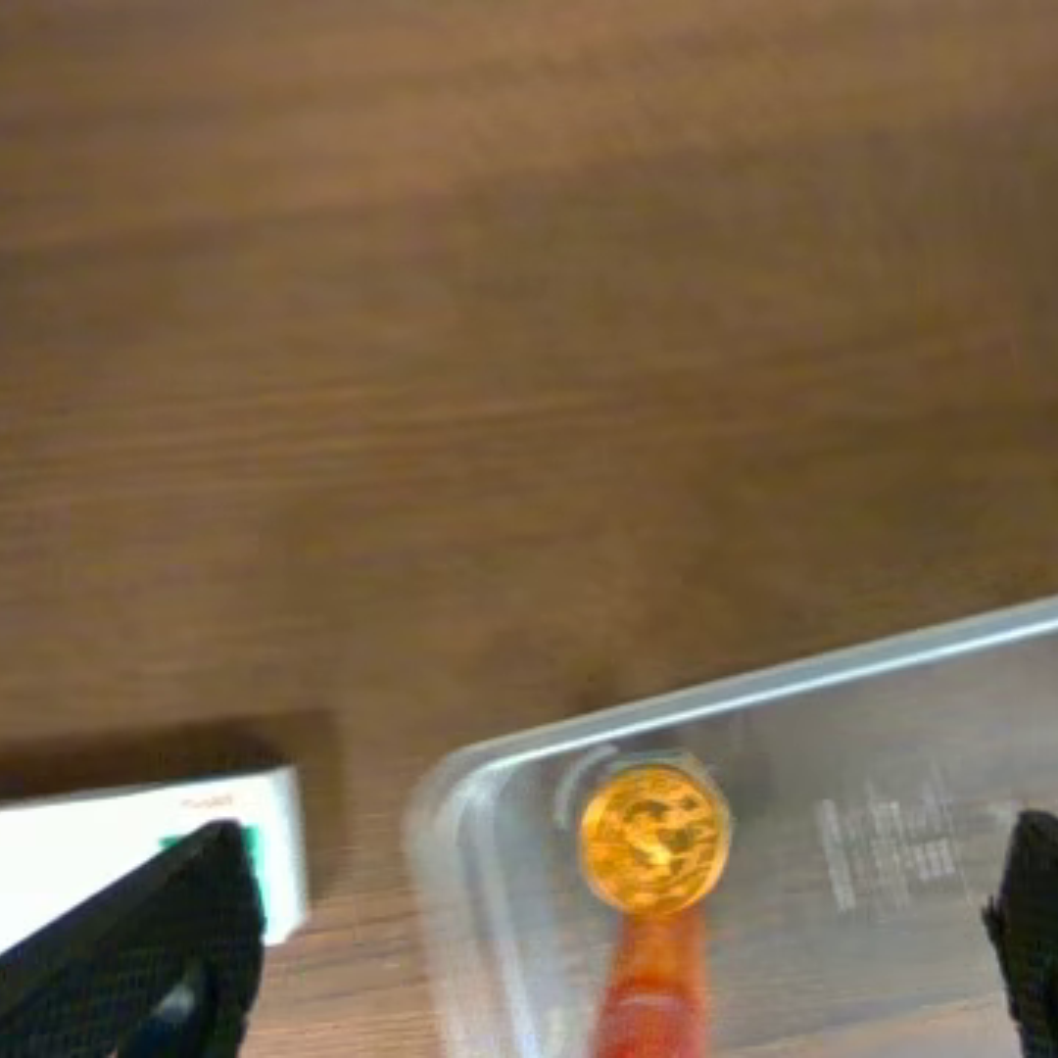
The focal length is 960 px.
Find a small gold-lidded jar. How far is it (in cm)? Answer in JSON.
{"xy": [656, 821], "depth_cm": 26.5}
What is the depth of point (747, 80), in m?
0.34
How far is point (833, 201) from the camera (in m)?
0.34
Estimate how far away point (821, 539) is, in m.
0.33
